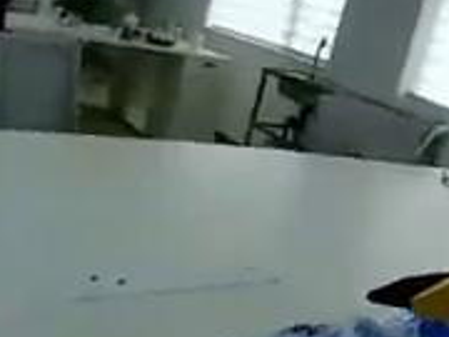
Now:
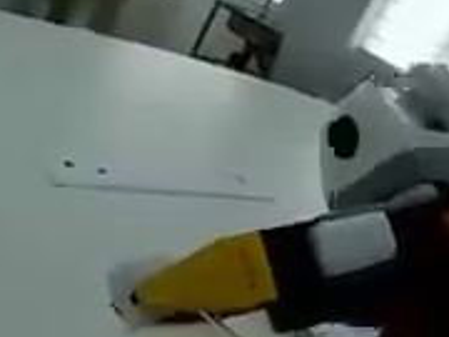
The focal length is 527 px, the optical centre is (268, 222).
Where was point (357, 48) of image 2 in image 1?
[407, 94]
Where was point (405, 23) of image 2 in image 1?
[448, 62]
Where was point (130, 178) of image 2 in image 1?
[147, 283]
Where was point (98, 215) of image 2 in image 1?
[115, 321]
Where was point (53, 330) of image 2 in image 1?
out of view
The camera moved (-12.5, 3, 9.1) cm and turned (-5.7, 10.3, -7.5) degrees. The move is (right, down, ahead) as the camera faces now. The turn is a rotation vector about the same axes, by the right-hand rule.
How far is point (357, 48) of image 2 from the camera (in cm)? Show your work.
Match in image 1: (407, 94)
Lens distortion: too large to triangulate
Depth by eye: about 294.0 cm
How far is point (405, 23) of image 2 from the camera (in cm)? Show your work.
Match in image 1: (448, 62)
Lens distortion: too large to triangulate
Depth by eye: about 278.9 cm
